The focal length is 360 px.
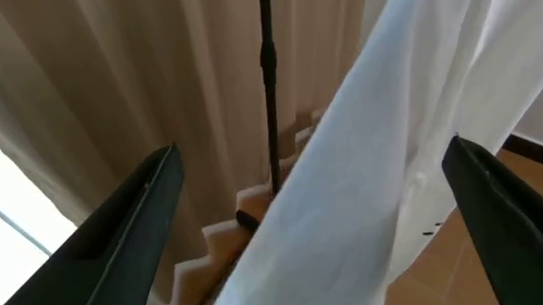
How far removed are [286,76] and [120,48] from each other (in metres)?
0.651

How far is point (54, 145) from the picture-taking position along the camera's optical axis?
0.640m

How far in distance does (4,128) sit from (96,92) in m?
0.156

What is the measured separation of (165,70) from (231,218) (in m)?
0.719

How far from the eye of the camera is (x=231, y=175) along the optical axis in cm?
129.1

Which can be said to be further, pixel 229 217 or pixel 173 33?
pixel 229 217

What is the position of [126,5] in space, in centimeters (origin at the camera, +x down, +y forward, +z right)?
(-26.2, 66.3, -25.8)

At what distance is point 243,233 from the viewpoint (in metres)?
1.357

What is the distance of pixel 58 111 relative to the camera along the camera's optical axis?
2.127 feet

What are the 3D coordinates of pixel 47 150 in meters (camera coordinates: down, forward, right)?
(-0.003, 0.621, -0.377)

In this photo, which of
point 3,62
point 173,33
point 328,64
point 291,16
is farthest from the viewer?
point 328,64

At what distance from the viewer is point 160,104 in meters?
0.865

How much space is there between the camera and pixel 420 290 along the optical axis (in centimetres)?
111.5

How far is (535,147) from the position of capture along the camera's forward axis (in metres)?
1.366

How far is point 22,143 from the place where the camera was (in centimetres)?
58.6

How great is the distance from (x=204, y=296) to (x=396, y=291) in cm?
63.9

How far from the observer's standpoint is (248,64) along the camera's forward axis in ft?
3.384

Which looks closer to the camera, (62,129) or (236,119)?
(62,129)

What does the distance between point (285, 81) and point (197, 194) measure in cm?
48.1

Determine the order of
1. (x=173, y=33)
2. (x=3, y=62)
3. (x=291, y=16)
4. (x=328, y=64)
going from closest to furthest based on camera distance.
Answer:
(x=3, y=62) → (x=173, y=33) → (x=291, y=16) → (x=328, y=64)

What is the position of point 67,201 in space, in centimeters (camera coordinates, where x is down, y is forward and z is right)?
(9.6, 70.8, -39.4)

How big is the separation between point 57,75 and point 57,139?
0.360 feet

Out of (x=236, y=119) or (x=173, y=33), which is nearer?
(x=173, y=33)
